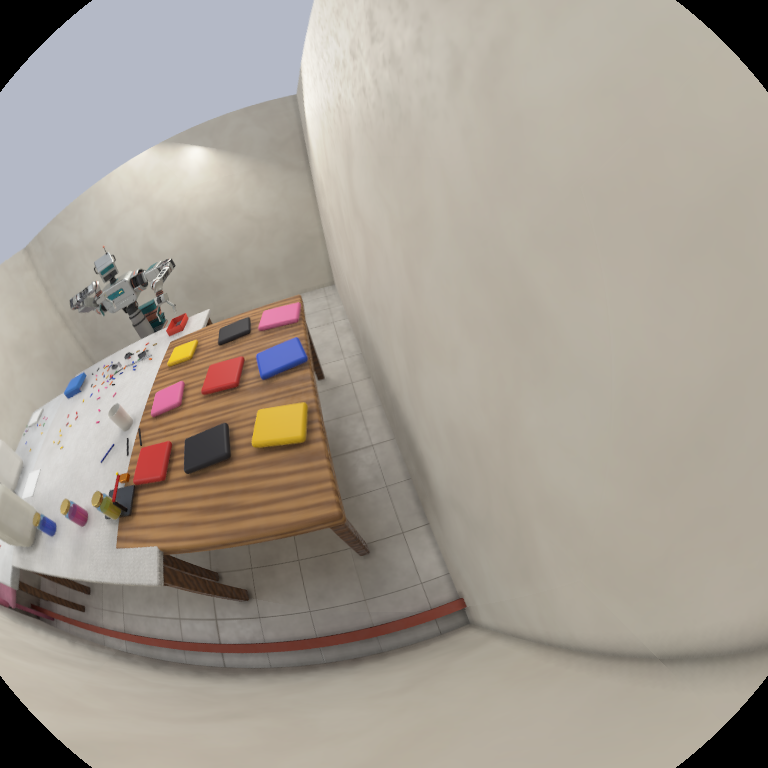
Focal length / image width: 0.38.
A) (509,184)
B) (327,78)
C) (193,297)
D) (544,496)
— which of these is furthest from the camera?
(193,297)

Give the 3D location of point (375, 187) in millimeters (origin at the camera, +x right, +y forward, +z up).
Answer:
(-22, 631, 506)

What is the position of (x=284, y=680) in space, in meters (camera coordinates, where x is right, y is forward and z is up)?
(-0.361, 0.613, -1.076)

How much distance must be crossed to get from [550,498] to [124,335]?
4536 mm

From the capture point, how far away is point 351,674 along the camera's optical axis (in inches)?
24.74

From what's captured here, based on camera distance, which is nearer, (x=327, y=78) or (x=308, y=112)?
(x=327, y=78)

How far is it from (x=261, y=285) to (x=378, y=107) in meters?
3.147

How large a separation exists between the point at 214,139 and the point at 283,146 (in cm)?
74.1

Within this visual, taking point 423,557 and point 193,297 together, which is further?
point 193,297

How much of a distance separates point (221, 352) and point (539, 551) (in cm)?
166.9

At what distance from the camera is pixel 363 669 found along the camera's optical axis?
67.8 cm

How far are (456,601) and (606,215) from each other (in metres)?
1.441

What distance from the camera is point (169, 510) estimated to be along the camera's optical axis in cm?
82.9

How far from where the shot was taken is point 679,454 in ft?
0.410

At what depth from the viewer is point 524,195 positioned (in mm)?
210

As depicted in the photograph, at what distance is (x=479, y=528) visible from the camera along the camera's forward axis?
62.4 centimetres

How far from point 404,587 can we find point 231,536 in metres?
0.911

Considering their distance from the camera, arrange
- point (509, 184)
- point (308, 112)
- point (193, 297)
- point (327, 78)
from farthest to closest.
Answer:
point (193, 297) > point (308, 112) > point (327, 78) > point (509, 184)

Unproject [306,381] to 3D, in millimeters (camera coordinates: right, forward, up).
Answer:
(-334, 1224, 11)

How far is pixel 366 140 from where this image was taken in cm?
55.4

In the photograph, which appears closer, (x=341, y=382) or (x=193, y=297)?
(x=341, y=382)

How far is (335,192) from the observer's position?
127.9 cm

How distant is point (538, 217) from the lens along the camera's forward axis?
20.7 centimetres
